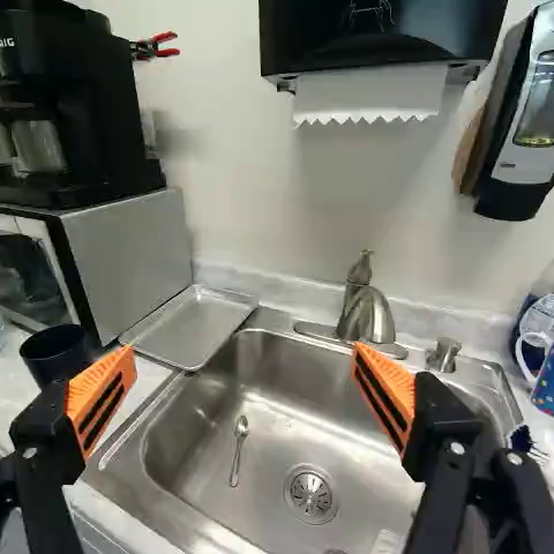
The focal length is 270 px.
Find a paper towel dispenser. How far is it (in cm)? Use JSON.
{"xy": [381, 35], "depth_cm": 32.1}
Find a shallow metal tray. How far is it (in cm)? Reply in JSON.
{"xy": [194, 327], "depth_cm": 70.0}
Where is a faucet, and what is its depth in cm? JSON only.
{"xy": [366, 309], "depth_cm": 43.5}
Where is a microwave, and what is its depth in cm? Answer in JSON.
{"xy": [92, 266], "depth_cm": 52.7}
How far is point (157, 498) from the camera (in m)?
0.37
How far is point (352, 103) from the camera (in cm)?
38.4
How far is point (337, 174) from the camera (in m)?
0.60
